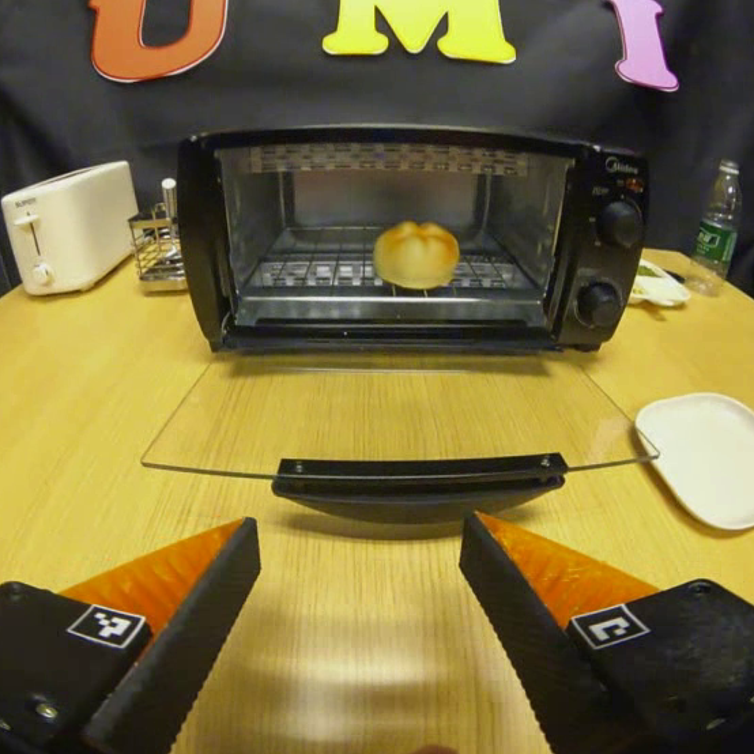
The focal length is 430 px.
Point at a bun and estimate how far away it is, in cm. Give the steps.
Pixel: (414, 255)
Edges: (373, 253), (459, 258)
Size in pixels = sqrt((459 - 373)^2 + (258 - 253)^2) = 86 px
Actual size ≈ 6.6 cm
Depth = focal length * actual size / size in pixels = 430 * 6.6 / 86 = 33.0 cm
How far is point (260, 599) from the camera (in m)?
0.16
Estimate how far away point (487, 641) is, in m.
0.14
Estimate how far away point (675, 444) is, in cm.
22.4
